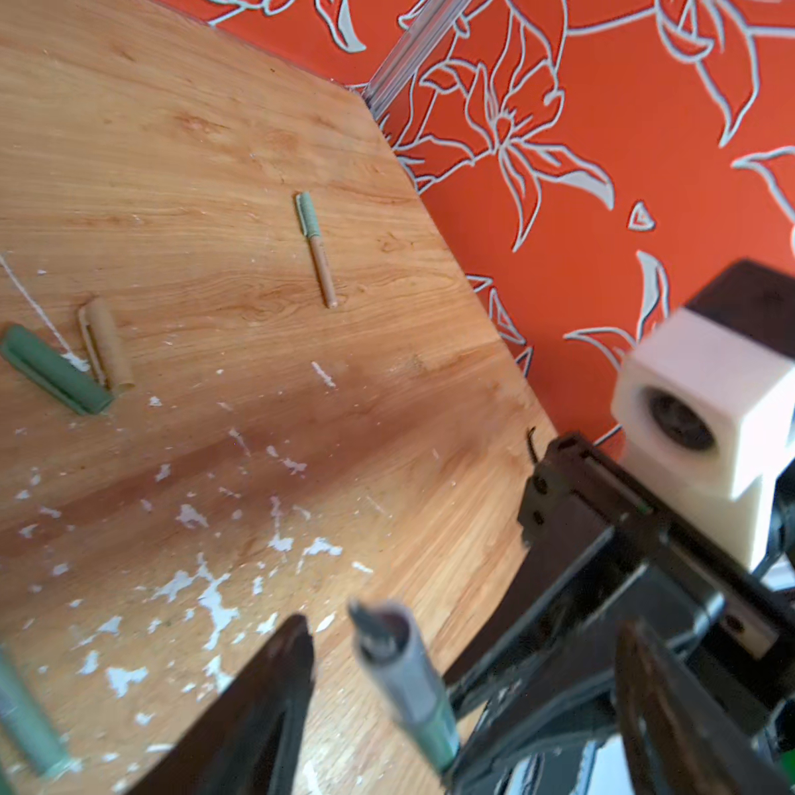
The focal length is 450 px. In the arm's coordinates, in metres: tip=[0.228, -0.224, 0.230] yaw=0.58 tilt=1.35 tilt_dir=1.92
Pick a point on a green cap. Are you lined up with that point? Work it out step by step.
Green cap: at (54, 369)
Spot straight below the gripper: (120, 752)
Offset right in the picture ~ -0.108 m
Offset up in the picture ~ 0.146 m
Picture right, in the arm's axes = (cos(yaw), sin(yaw)) = (cos(0.58), sin(0.58)) = (0.836, 0.548)
Picture up, in the arm's axes = (-sin(yaw), cos(yaw)) = (-0.548, 0.836)
Move = offset right * picture right + offset up * picture up = -0.108 * (0.836, 0.548) + 0.146 * (-0.548, 0.836) = (-0.170, 0.063) m
Target = tip + move = (0.228, -0.224) + (-0.170, 0.063) = (0.058, -0.161) m
Length of the move = sqrt((-0.170)**2 + 0.063**2) = 0.181 m
Lined up (within 0.02 m)? 0.181 >= 0.02, so no
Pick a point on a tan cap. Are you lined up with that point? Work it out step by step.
Tan cap: at (106, 344)
Spot straight below the gripper: (120, 752)
Offset right in the picture ~ -0.097 m
Offset up in the picture ~ 0.176 m
Picture right, in the arm's axes = (cos(yaw), sin(yaw)) = (cos(0.58), sin(0.58)) = (0.836, 0.548)
Picture up, in the arm's axes = (-sin(yaw), cos(yaw)) = (-0.548, 0.836)
Move = offset right * picture right + offset up * picture up = -0.097 * (0.836, 0.548) + 0.176 * (-0.548, 0.836) = (-0.178, 0.094) m
Target = tip + move = (0.228, -0.224) + (-0.178, 0.094) = (0.050, -0.130) m
Length of the move = sqrt((-0.178)**2 + 0.094**2) = 0.201 m
Lined up (within 0.02 m)? 0.201 >= 0.02, so no
